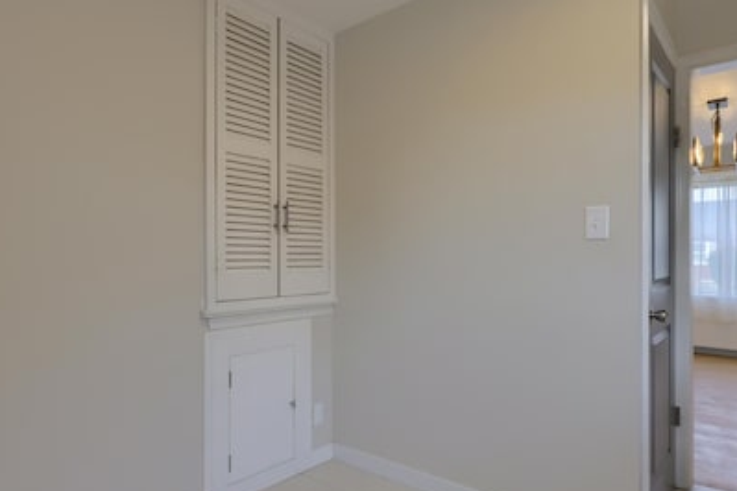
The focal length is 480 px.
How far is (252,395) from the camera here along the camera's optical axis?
226 centimetres

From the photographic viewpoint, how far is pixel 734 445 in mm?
2989

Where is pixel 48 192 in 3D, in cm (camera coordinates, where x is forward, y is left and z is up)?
(162, 112, 18)

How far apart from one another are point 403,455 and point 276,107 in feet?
6.13

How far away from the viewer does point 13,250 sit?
1530 mm

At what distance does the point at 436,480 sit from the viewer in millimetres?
2267

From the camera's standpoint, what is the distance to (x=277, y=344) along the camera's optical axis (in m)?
2.40

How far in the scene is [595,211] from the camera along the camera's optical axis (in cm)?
187

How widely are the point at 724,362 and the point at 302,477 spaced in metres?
5.28

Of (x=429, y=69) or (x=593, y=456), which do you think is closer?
(x=593, y=456)

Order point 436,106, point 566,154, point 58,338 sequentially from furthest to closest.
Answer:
point 436,106, point 566,154, point 58,338

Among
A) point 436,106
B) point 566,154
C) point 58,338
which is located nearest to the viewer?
point 58,338

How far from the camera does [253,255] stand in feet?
7.42

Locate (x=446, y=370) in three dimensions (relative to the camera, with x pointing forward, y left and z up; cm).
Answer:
(227, -36, -60)

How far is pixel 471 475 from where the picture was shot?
2.16 meters

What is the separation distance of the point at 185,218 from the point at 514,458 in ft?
5.73

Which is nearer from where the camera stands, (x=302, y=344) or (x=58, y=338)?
(x=58, y=338)

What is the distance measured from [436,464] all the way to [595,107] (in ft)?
5.62

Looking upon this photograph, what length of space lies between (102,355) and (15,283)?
40cm

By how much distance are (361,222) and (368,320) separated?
1.76 ft

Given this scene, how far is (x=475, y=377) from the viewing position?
7.11 feet

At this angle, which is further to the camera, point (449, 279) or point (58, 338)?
point (449, 279)

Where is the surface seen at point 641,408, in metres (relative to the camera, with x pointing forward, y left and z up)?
(1.75, -0.98, -0.59)
